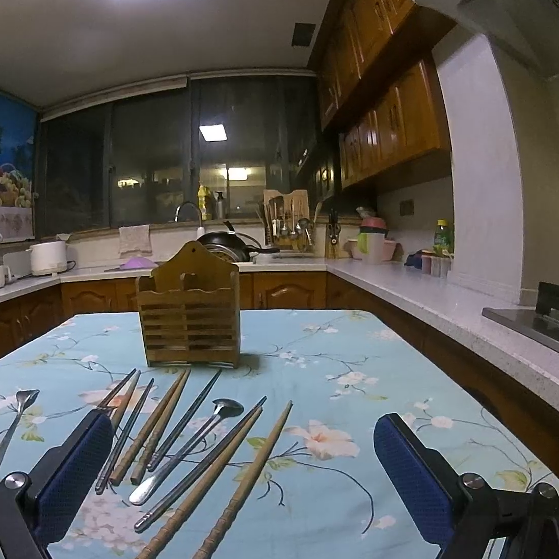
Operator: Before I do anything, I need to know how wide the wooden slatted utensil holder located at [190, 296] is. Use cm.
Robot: 15.0 centimeters
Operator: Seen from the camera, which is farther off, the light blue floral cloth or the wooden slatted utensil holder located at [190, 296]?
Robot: the wooden slatted utensil holder
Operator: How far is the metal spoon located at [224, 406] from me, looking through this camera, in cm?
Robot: 34.9 centimeters
